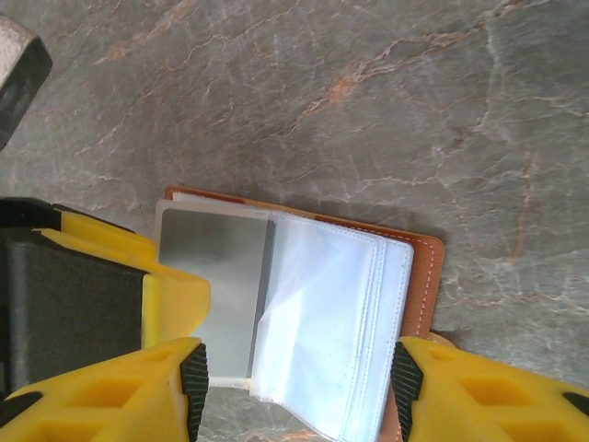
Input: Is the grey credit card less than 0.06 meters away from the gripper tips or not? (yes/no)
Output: no
